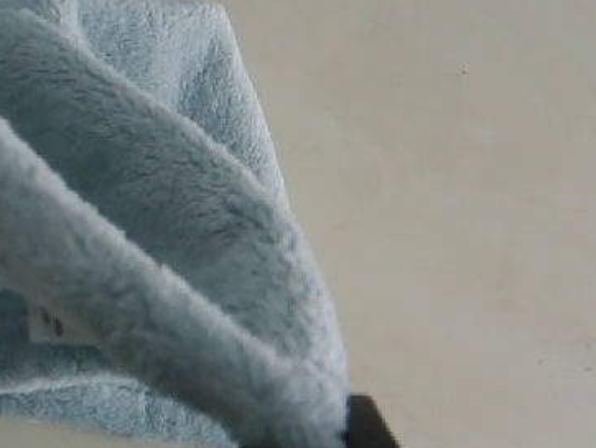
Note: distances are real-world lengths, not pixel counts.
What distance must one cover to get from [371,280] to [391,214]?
3.4 cm

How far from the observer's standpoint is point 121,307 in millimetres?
112

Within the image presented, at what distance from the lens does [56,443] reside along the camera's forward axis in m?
0.268

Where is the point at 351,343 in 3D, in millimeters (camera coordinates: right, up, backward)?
(23, -51, -342)

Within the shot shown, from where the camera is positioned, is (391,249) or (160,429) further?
(391,249)

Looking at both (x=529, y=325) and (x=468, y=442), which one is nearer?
(x=468, y=442)

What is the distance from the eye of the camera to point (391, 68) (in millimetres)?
392

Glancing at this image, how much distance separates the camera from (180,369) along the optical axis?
0.355ft

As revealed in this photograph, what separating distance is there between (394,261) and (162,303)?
26.1 cm

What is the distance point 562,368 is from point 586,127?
0.473ft

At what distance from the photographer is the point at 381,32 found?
0.394 metres

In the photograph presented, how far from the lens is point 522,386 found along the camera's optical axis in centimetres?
39.0

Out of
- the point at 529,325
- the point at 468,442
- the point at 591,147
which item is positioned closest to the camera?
the point at 468,442

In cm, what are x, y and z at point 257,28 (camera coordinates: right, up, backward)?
(-1.7, 8.4, -35.4)

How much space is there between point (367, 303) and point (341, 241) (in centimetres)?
3.0

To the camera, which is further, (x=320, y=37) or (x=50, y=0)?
(x=320, y=37)

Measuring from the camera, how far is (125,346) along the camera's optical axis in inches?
4.38

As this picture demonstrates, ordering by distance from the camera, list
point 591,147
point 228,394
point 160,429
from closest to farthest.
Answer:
point 228,394 < point 160,429 < point 591,147

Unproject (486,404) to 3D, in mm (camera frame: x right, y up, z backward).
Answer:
(88, -84, -375)

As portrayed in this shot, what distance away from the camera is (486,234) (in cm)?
40.1

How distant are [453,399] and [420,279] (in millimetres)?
56

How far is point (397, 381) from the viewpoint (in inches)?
13.83

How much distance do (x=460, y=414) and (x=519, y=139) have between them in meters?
0.154
